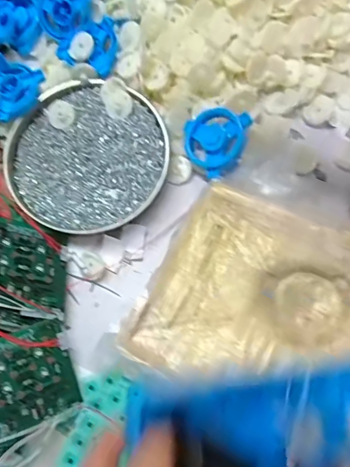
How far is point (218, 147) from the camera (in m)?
0.35
